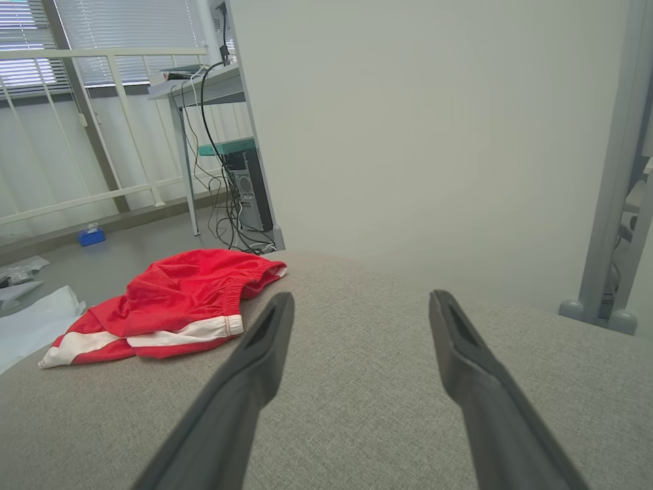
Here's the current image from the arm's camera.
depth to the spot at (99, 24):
1.98 meters
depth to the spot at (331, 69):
0.79 meters
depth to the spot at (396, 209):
0.77 meters
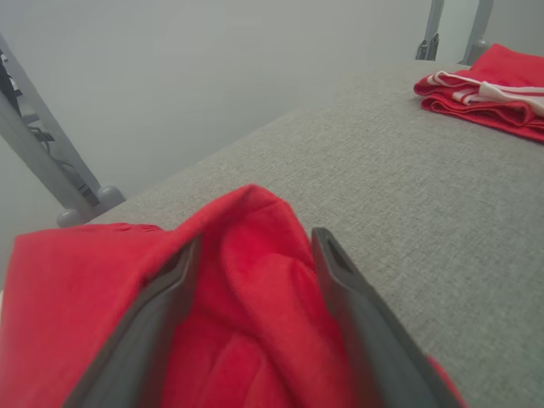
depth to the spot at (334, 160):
0.26 meters
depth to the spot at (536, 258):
0.16 meters
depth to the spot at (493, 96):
0.24 meters
